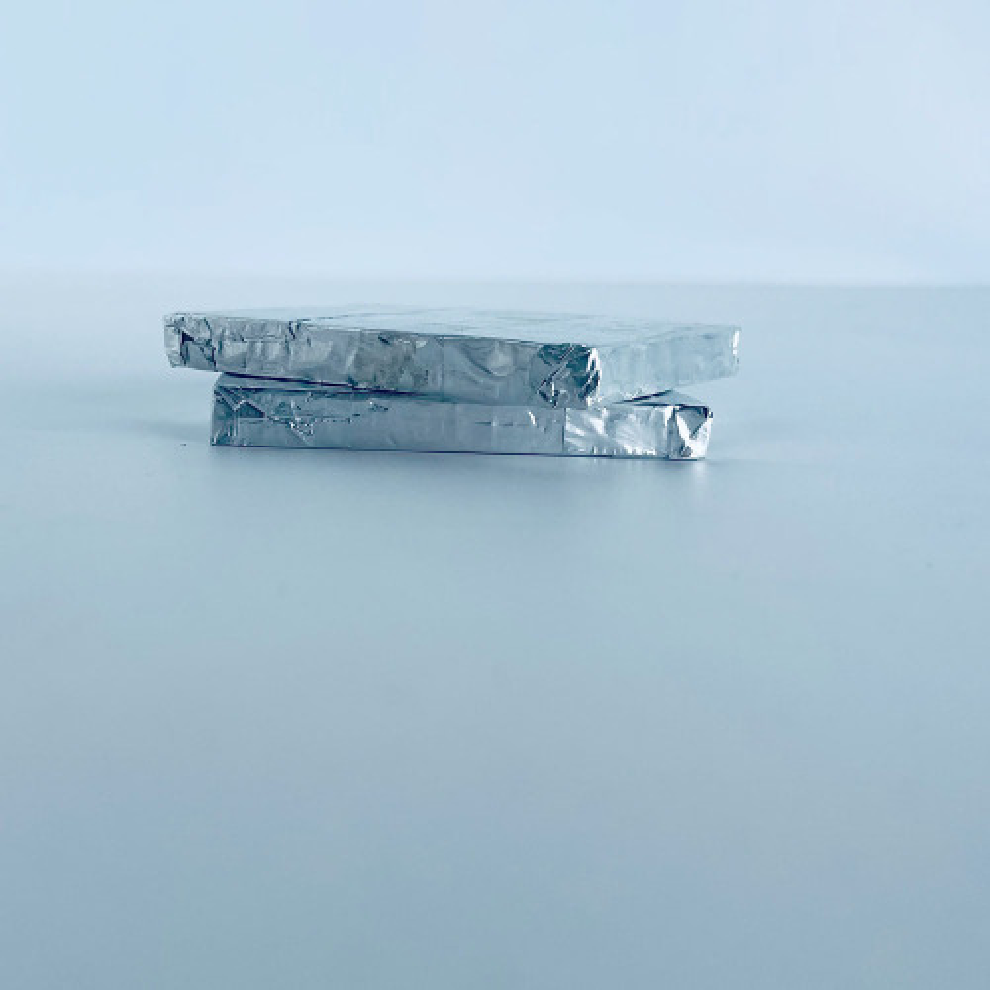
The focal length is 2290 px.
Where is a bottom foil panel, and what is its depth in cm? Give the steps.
Position in the image: (450, 422)
Edges: (216, 414), (707, 434)
Apparent span = sqrt((707 - 216)^2 + (434 - 414)^2) = 491 px
Actual span: about 10.5 cm
Depth = focal length * actual span / apparent span = 2290 * 10.5 / 491 = 49.0 cm
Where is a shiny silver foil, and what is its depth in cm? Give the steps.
Position in the image: (458, 353)
Edges: (165, 341), (735, 361)
Apparent span = sqrt((735 - 165)^2 + (361 - 341)^2) = 570 px
Actual span: about 12.0 cm
Depth = focal length * actual span / apparent span = 2290 * 12.0 / 570 = 48.2 cm
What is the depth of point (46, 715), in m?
0.329
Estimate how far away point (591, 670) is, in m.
0.347
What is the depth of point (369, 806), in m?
0.307
